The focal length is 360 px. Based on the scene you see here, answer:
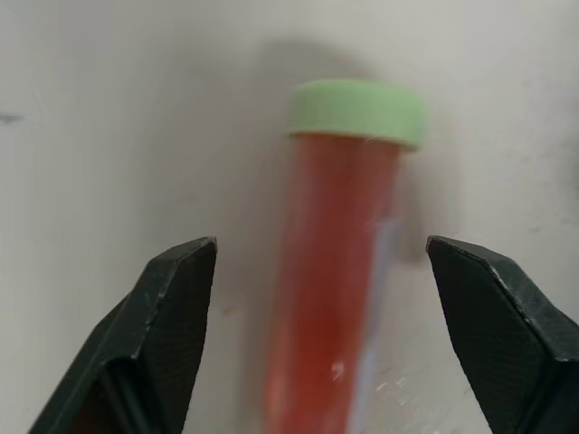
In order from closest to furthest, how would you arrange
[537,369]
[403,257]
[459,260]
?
[537,369] → [459,260] → [403,257]

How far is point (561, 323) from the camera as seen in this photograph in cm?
6.1

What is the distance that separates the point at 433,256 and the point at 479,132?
0.135 ft

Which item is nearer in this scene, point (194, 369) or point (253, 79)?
point (194, 369)

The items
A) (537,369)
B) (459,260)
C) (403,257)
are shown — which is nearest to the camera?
(537,369)

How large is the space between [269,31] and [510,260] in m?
0.09

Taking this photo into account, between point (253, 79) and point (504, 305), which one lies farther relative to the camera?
point (253, 79)

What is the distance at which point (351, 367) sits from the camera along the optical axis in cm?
9.3

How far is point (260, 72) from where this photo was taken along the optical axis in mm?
103

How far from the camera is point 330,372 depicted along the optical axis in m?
0.09

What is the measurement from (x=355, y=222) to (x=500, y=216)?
53 mm

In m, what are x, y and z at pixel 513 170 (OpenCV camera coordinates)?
(0.067, -0.015, 0.106)

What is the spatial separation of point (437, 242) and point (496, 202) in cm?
2.9

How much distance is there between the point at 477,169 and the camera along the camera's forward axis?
106 mm

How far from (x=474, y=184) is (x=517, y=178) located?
1.3 cm

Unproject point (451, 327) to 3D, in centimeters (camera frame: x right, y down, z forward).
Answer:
(4.0, 2.7, 8.8)

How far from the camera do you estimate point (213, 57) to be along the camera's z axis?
0.338 feet

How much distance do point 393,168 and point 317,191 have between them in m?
0.02

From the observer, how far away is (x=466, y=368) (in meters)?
0.08

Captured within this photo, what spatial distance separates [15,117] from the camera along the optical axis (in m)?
0.11

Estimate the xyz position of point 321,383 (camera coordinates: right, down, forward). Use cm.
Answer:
(0.8, 4.3, 9.2)

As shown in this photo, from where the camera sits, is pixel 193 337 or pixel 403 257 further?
pixel 403 257

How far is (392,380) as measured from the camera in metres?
0.10
